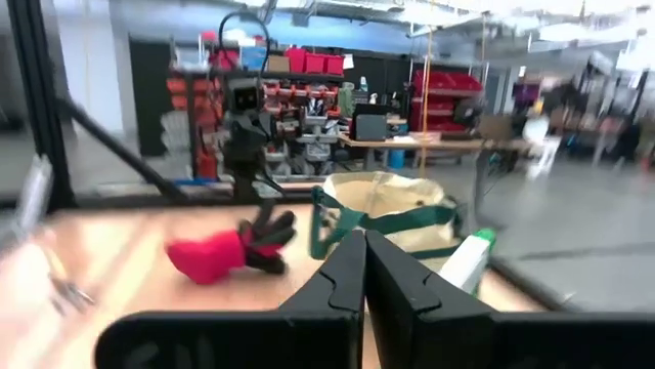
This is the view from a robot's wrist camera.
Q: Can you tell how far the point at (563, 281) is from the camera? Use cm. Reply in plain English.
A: The point at (563, 281) lies at roughly 204.2 centimetres from the camera.
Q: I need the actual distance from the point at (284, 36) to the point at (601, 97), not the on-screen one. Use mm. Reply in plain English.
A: Measured point to point, the point at (284, 36) and the point at (601, 97) are 4650 millimetres apart.
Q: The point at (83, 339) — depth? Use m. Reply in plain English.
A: In this image, the depth of the point at (83, 339) is roughly 0.333 metres.
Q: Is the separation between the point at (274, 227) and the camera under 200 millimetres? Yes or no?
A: no
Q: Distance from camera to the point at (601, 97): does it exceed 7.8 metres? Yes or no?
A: no
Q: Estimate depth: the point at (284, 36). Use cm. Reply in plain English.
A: Looking through the camera, the point at (284, 36) is about 442.5 centimetres away.
